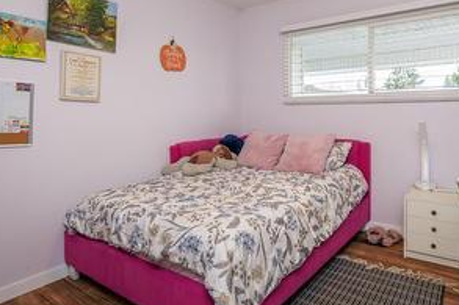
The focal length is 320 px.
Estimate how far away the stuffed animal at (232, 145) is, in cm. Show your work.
Endpoints: (221, 138), (241, 150)
True size ≈ 25.5 cm
Size in pixels = √((241 − 221)² + (150 − 138)²) = 23 px
Depth = focal length × true size / size in pixels = 320 × 25.5 / 23 = 354.8 cm
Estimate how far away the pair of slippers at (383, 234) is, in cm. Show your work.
Endpoints: (365, 233), (403, 239)
True size ≈ 33.3 cm
Size in pixels = √((403 − 365)² + (239 − 233)²) = 38 px
Depth = focal length × true size / size in pixels = 320 × 33.3 / 38 = 280.4 cm
